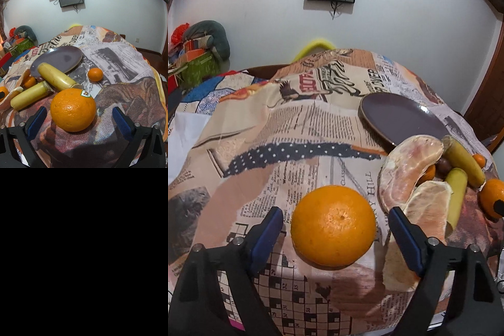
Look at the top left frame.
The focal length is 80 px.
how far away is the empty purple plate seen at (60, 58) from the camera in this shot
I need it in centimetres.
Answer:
Depth: 27.5 centimetres.
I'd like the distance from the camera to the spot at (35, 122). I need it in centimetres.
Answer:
I'd say 6.9 centimetres.
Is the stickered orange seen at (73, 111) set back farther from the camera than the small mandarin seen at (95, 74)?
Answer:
No
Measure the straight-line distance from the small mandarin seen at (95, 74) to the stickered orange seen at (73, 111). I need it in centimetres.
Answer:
That's roughly 10.1 centimetres.
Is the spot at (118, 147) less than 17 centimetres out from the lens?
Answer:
Yes
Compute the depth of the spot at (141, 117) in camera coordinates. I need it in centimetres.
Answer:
The depth is 12.0 centimetres.
